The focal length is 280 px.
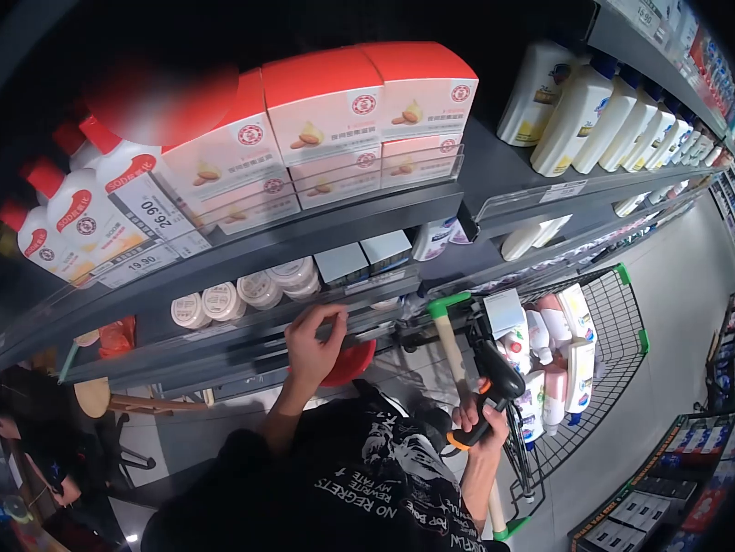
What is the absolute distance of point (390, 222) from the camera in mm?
241

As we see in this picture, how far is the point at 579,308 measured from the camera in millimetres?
665

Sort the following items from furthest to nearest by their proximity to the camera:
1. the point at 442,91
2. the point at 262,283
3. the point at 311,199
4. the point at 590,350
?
1. the point at 590,350
2. the point at 262,283
3. the point at 311,199
4. the point at 442,91

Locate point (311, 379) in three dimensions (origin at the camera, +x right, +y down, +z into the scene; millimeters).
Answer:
(-72, 137, 351)

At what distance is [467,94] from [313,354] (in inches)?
12.71

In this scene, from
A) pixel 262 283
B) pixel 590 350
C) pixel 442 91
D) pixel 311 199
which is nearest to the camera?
pixel 442 91

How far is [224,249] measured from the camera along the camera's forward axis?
21.9cm

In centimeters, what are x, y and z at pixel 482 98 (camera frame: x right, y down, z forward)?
(21.3, -31.9, 40.5)

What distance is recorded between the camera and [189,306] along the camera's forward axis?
40.0cm

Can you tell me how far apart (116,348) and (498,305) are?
739 millimetres

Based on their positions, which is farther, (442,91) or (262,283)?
(262,283)

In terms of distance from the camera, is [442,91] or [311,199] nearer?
[442,91]

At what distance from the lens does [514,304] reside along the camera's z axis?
48.4 cm

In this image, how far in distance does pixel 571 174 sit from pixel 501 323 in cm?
31.2

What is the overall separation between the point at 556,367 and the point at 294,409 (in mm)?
734

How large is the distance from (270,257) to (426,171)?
15.2 centimetres

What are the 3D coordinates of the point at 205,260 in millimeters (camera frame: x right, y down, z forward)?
(-140, -14, 215)

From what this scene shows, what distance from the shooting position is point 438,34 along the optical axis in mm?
381

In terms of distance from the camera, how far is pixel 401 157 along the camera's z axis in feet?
0.672

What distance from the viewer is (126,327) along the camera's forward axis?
40.2 cm

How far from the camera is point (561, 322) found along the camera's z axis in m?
0.671

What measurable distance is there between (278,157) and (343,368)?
3.578ft
